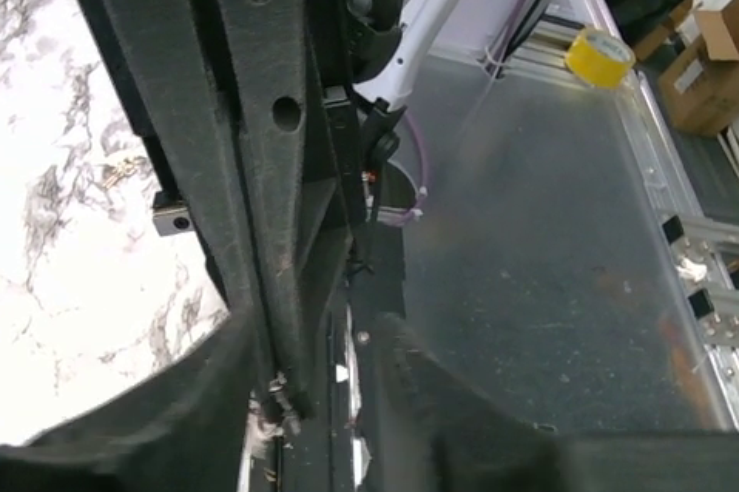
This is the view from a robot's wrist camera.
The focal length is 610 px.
Left of the end effector or right of it, where's the marble? Reply in plain English.
To line up with the marble, the gripper must shift left.
Depth estimate for the marble, please. Reply in plain English.
The distance between the lens and the marble is 50.2 cm.
